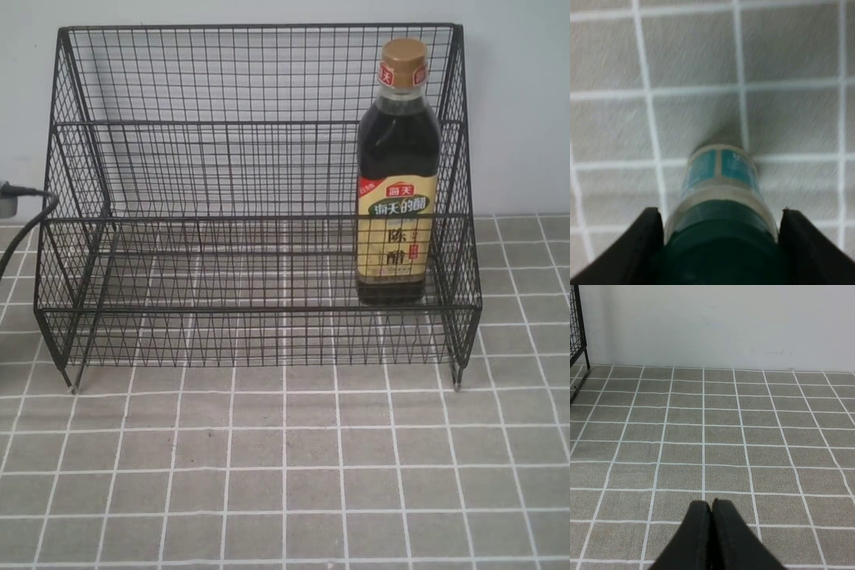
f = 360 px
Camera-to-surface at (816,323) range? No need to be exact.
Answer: 55 cm.
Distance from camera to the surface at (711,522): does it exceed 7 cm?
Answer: Yep.
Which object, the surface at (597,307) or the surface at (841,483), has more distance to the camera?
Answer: The surface at (597,307), I'd say.
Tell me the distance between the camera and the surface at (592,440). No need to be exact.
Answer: 41 cm or so.
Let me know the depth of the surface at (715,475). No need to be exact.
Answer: About 37 cm.
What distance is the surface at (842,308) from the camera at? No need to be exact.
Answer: Approximately 54 cm.
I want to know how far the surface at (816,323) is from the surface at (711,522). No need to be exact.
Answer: Best guess: 51 cm.
